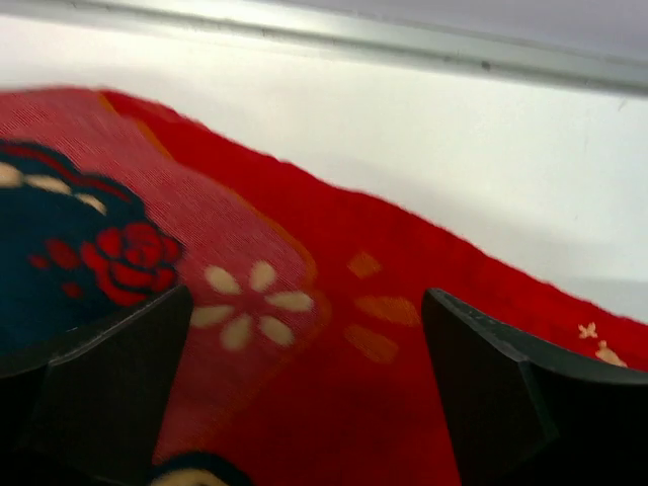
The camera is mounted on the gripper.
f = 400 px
Looking through the camera, the spot at (71,24) is about 27.7 cm away.
The real-world distance between the spot at (576,162) and the spot at (340,16) is approximately 23.3 cm.
The distance between the lens and the spot at (541,77) is 33.6 cm.
The depth of the spot at (284,141) is 29.7 cm.
A straight line from the spot at (71,24) to the spot at (284,141) would be 16.9 cm long.
The depth of the spot at (340,16) is 30.7 cm.
